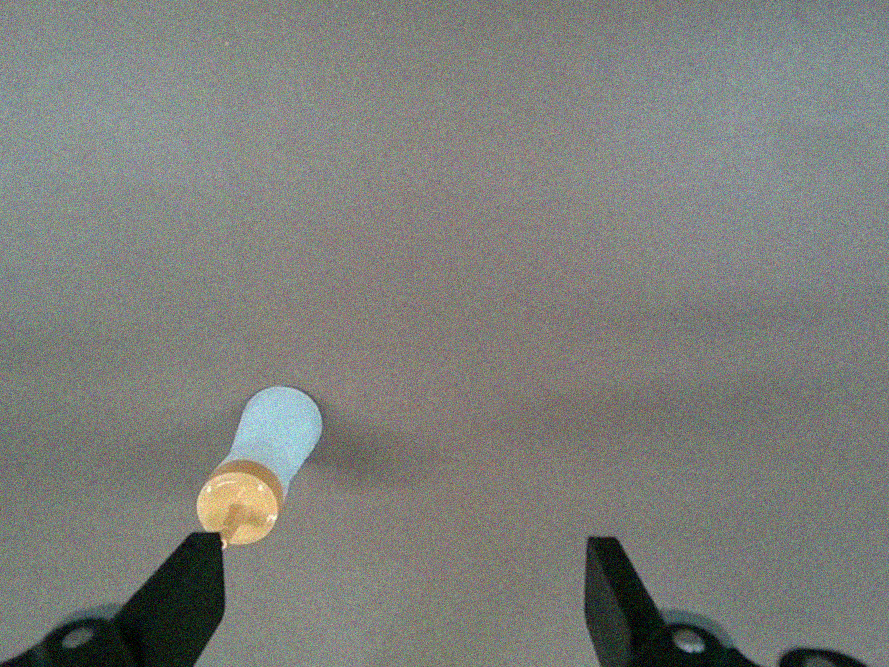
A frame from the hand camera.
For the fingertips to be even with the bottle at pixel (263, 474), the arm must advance 24 cm.
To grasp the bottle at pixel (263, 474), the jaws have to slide left.
